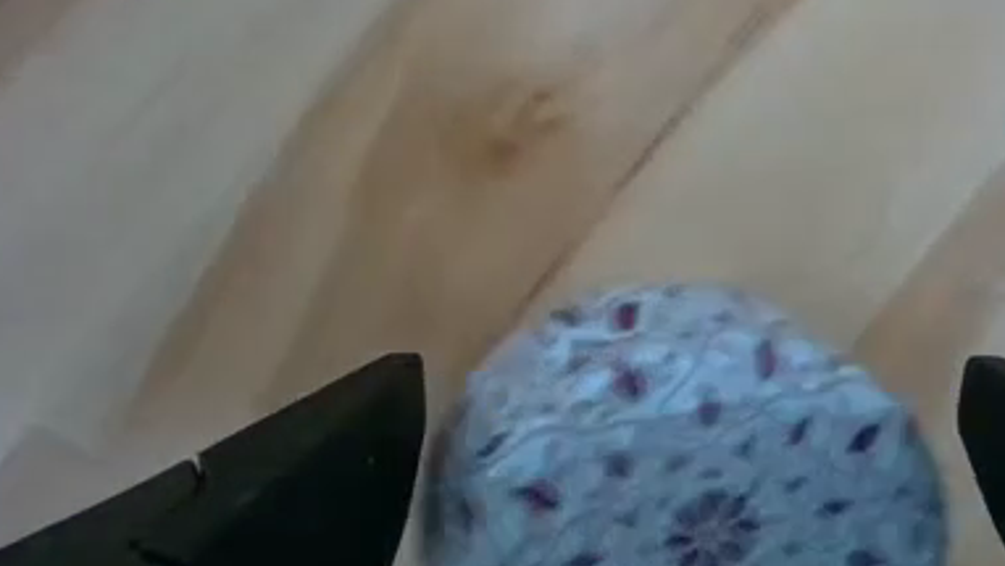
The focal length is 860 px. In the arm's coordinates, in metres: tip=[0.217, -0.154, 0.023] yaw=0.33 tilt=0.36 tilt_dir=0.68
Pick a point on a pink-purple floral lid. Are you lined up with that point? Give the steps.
Pink-purple floral lid: at (685, 522)
Spot straight below the gripper: (699, 391)
Gap right in the image ~ -0.010 m
Gap up in the image ~ -0.007 m
Image right, in the arm's axes = (cos(yaw), sin(yaw)) = (cos(0.33), sin(0.33)) = (0.946, 0.324)
Image up, in the arm's axes = (-sin(yaw), cos(yaw)) = (-0.324, 0.946)
Move = gap right * image right + gap up * image up = -0.010 * (0.946, 0.324) + (-0.007) * (-0.324, 0.946) = (-0.007, -0.010) m
New position = tip + move = (0.217, -0.154) + (-0.007, -0.010) = (0.210, -0.164) m
Length of the move = sqrt((-0.007)**2 + (-0.010)**2) = 0.012 m
Lined up (within 0.02 m)? 0.012 < 0.02, so yes
